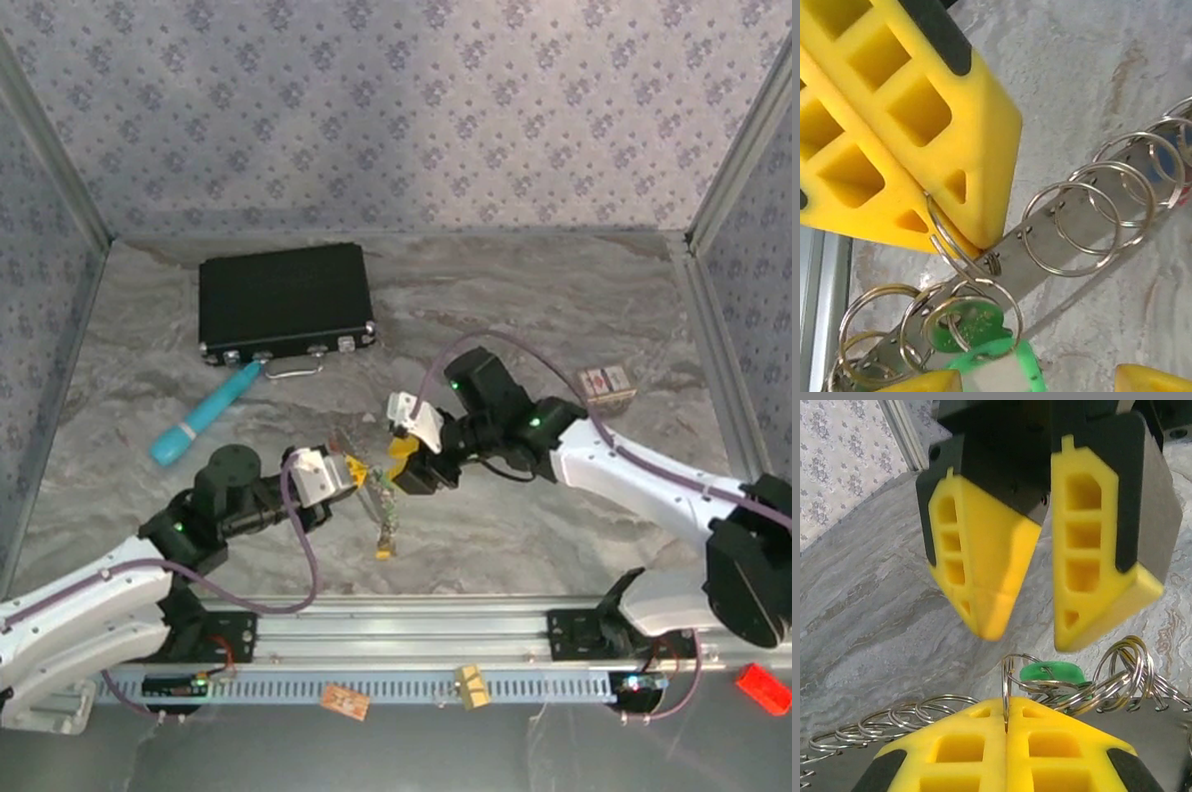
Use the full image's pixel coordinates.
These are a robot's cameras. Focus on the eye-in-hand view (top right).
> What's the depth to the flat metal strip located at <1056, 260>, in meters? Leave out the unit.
0.10
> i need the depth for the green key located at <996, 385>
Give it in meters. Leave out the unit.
0.11
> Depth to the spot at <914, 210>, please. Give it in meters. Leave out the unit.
0.09
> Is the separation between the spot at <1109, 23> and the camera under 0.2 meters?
nope
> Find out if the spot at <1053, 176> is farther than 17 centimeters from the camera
yep
